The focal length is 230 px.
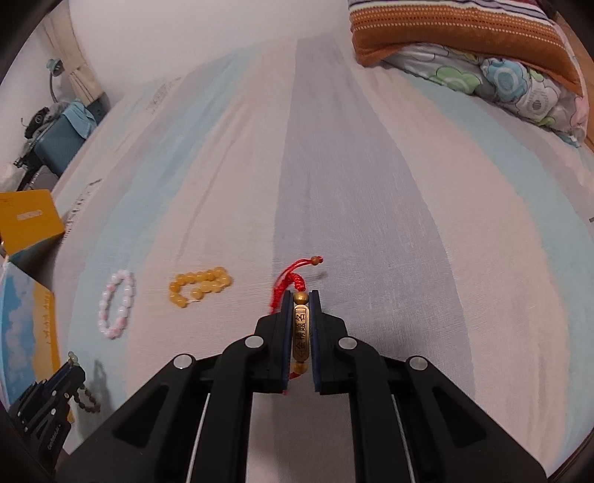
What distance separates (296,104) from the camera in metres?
0.364

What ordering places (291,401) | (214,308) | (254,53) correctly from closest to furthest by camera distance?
(291,401)
(214,308)
(254,53)

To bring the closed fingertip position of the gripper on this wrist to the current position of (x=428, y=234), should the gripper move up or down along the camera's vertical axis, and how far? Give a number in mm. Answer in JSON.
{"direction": "up", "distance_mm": 43}

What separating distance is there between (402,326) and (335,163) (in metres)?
0.185

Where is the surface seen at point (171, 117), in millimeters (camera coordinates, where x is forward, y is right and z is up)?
(462, -344, 327)

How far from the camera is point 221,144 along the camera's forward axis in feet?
1.042

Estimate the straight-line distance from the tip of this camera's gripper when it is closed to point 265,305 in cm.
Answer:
4.9

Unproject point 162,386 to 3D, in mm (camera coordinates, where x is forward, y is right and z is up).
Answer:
(49, -42, -43)

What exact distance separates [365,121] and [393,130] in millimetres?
46

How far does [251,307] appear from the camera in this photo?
0.547ft

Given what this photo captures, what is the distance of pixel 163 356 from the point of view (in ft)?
0.492

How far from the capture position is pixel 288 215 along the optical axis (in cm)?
21.2

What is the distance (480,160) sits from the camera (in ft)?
0.743

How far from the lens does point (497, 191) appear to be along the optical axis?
7.62 inches

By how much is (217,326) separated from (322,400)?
0.313 feet

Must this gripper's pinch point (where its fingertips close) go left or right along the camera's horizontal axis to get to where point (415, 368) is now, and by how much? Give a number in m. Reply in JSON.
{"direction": "right", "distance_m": 0.035}

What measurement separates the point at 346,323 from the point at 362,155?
7.58 inches

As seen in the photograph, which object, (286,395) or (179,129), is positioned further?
(179,129)

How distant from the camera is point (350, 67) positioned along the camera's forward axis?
1.544 feet

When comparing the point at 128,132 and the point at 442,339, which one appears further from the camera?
the point at 128,132

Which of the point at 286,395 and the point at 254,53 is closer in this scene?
the point at 286,395

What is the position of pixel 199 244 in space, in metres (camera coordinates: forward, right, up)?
(0.209, -0.102, -0.002)

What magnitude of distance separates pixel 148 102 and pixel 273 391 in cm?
98.3

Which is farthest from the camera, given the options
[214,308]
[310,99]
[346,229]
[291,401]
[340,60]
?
[340,60]

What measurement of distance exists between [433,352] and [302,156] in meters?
0.245

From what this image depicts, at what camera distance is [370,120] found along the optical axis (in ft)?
0.984

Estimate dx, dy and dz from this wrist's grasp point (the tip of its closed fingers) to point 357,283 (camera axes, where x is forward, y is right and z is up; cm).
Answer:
(3.7, 4.0, 0.5)
